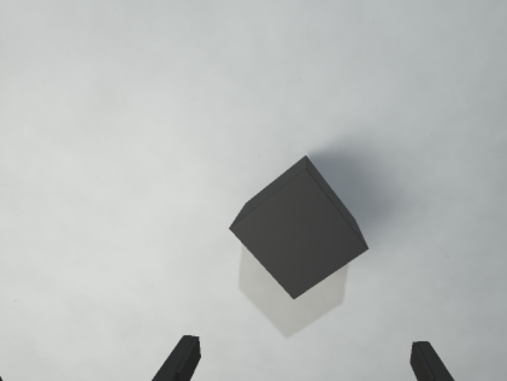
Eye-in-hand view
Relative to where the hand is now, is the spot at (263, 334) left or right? left
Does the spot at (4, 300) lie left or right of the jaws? left
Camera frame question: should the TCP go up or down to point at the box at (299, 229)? up
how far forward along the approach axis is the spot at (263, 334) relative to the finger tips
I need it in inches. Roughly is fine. 8
